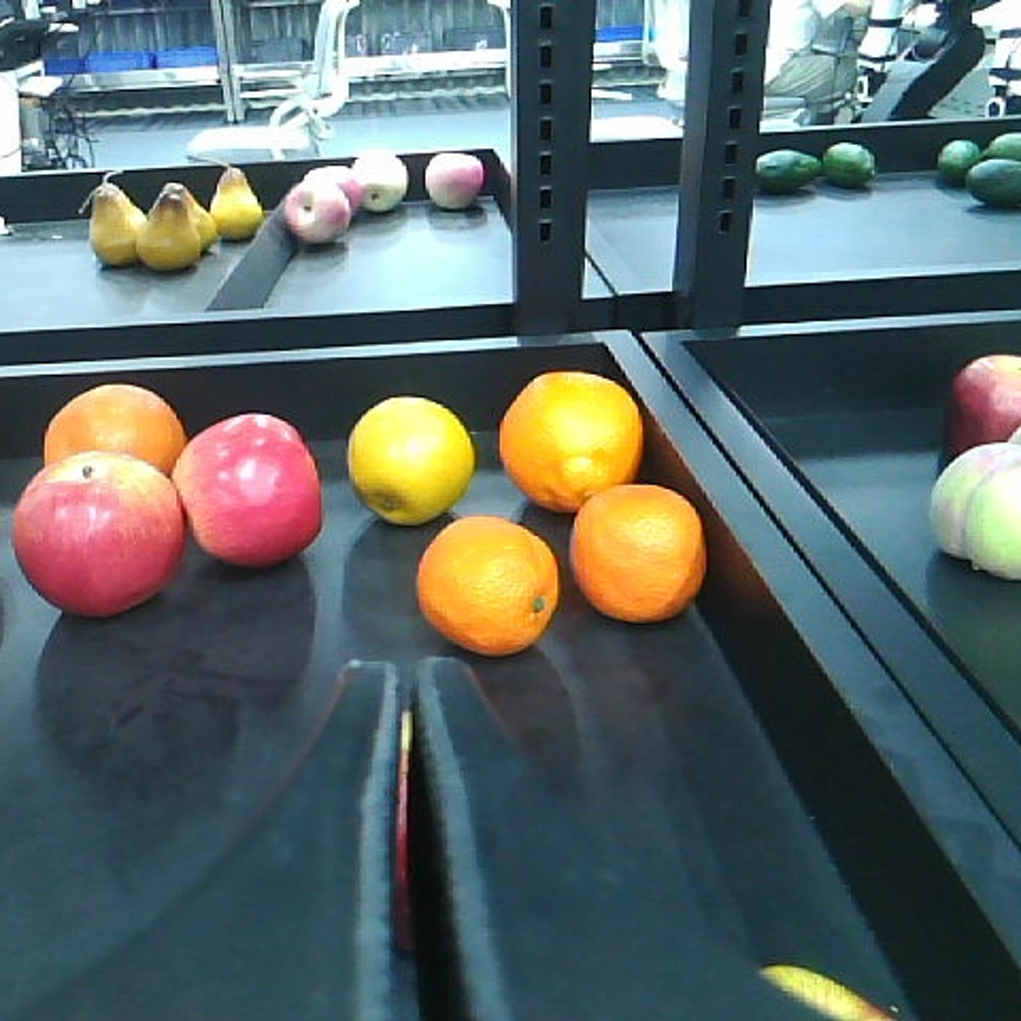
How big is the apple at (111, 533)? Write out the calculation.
True span ≈ 9.2 cm
Endpoints: (13, 533), (183, 533)
Apparent span = 183 - 13 = 170 px
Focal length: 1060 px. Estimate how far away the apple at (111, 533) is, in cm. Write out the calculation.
Depth = focal length × true span / apparent span = 1060 × 9.2 / 170 = 57.4 cm
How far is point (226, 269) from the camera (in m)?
1.26
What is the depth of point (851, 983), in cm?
38.8
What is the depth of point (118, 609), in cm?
60.9
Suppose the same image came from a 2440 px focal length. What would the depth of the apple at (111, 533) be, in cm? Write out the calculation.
Depth = focal length × true span / apparent span = 2440 × 9.2 / 170 = 132.0 cm
